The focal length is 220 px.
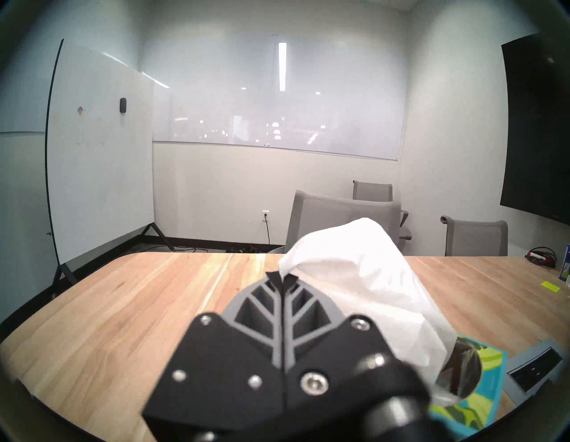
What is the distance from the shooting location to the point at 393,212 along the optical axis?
0.84 meters

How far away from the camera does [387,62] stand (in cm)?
206.7

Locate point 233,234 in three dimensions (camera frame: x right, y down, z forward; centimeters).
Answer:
(-57.0, 16.7, 243.2)

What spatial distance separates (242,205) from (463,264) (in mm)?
2020

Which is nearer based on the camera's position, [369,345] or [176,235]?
[369,345]

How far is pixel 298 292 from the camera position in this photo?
0.308ft

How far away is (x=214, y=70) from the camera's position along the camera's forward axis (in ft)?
6.75

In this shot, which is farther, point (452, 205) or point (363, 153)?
point (363, 153)

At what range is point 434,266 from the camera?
65.9 cm

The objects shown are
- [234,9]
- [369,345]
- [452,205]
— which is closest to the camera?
[369,345]

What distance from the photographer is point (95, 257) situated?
173.1cm

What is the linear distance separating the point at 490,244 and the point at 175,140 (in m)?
2.68

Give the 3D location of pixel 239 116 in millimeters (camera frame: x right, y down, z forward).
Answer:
(-460, -1059, 2163)

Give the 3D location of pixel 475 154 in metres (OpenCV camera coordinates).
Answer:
(1.303, -0.439, 1.266)

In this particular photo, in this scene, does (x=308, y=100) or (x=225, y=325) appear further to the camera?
(x=308, y=100)

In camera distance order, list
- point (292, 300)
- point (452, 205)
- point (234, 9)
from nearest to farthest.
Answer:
1. point (292, 300)
2. point (452, 205)
3. point (234, 9)

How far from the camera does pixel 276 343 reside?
0.228ft

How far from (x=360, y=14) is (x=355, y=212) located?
250.7 cm

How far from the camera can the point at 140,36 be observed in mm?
1871

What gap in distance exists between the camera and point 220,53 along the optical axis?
2.02m

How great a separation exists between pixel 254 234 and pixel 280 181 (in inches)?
26.12

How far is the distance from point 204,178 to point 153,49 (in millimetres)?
1574

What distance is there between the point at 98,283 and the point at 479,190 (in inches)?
75.43
